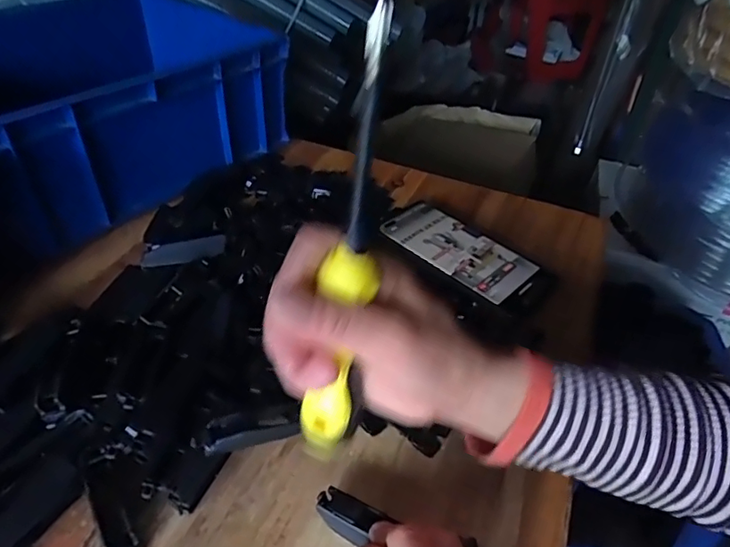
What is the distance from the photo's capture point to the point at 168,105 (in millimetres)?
539

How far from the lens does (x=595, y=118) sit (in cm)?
115.3

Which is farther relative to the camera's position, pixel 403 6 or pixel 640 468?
pixel 403 6

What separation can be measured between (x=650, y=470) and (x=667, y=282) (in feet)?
2.304

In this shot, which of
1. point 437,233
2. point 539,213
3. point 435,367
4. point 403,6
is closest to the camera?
point 435,367

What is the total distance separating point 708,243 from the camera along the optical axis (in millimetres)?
826

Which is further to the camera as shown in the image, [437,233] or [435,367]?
[437,233]

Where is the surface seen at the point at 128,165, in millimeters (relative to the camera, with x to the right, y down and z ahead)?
(-228, -105, 535)

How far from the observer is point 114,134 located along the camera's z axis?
0.521m

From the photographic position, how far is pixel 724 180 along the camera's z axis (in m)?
0.793

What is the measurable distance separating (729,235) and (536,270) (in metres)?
0.531

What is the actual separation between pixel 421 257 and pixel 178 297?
0.203 m

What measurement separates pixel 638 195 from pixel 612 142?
38.9cm

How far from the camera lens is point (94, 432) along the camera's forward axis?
0.337 meters

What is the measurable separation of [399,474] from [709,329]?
0.719 meters

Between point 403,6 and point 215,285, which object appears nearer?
point 215,285

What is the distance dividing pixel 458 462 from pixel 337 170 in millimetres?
371

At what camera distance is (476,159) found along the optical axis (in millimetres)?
1164

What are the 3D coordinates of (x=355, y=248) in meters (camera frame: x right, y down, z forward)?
(-0.004, -0.011, 0.223)

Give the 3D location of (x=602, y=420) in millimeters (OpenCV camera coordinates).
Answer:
(127, 79, 277)

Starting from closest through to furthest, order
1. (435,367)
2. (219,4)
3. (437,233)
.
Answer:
(435,367)
(437,233)
(219,4)

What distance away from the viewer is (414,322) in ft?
0.777

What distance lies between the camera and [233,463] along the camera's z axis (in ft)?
1.119
